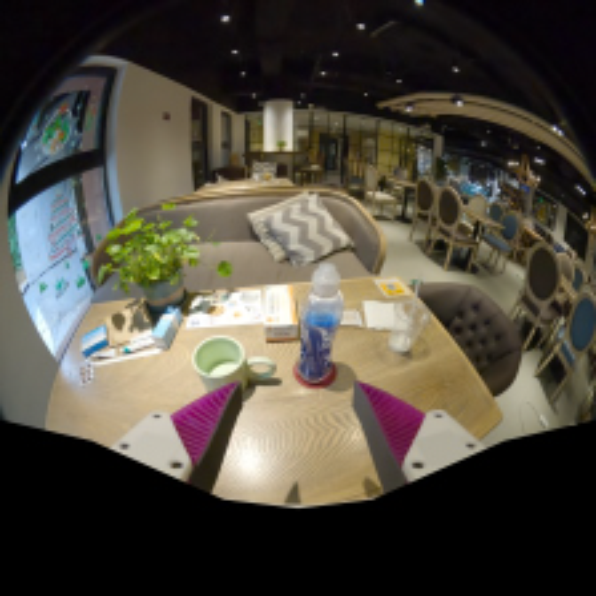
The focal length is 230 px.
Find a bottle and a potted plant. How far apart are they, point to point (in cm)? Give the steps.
Bottle: at (323, 309), depth ~ 34.6 cm
Potted plant: at (152, 256), depth ~ 47.8 cm
Difference in the image plane ~ 40.9 cm
Depth difference = 47.8 - 34.6 = 13.2 cm
Total distance = sqrt(difference in the image plane**2 + depth difference**2) = sqrt(40.9**2 + 13.2**2) = 43.0 cm
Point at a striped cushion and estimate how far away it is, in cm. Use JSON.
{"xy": [307, 232], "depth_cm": 130.6}
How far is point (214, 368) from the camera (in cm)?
45.4
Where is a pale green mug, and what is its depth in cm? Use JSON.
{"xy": [219, 360], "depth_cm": 45.7}
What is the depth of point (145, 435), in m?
0.069
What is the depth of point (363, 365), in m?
0.482
